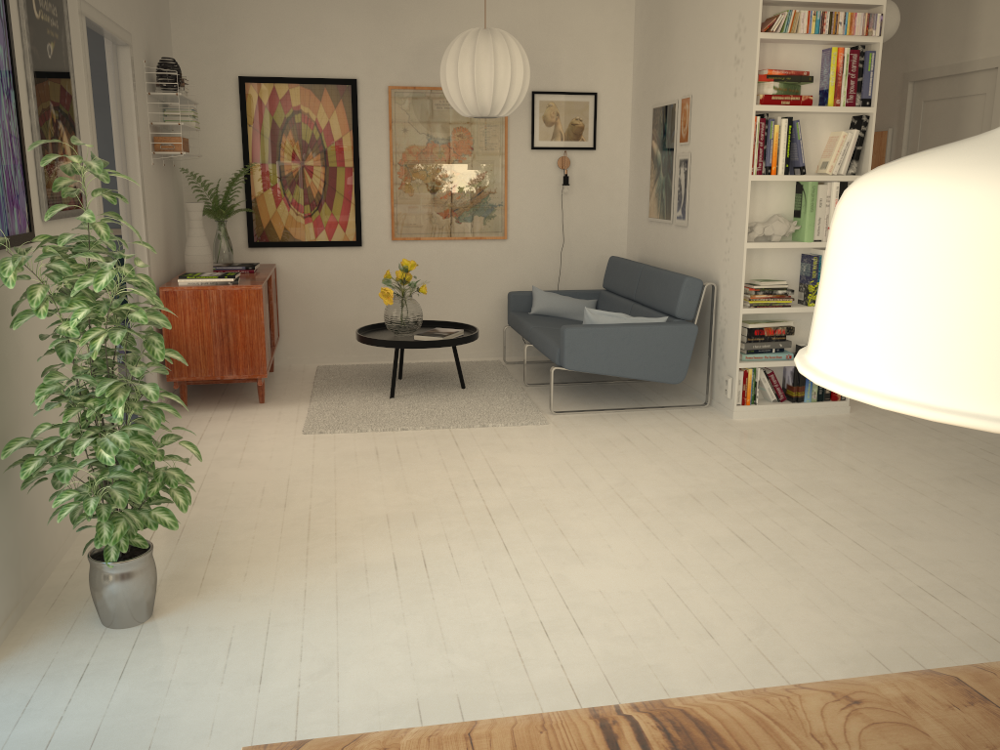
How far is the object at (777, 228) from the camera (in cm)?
474.8
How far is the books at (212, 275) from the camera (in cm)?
492.4
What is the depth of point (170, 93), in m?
5.037
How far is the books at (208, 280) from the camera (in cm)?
493.1
